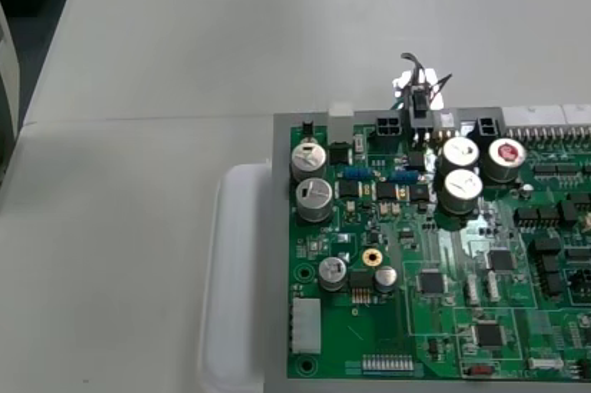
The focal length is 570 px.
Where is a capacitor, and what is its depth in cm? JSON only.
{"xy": [312, 197], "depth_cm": 27.5}
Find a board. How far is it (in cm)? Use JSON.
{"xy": [487, 296], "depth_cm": 25.7}
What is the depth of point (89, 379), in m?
0.39
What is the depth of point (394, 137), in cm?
29.3
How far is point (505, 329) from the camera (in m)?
0.25
